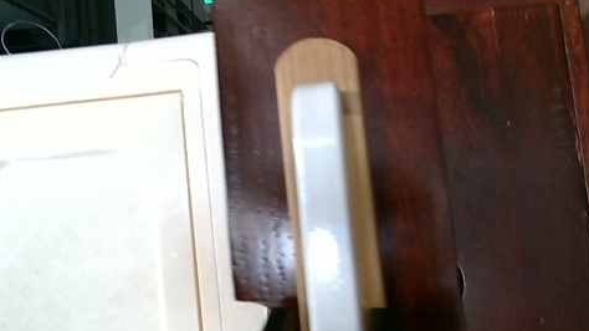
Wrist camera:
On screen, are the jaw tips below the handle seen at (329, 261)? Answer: Yes
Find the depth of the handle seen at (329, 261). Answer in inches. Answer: 5.3 in
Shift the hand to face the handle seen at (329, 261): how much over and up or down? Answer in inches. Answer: Right by 0.1 in, up by 1.1 in
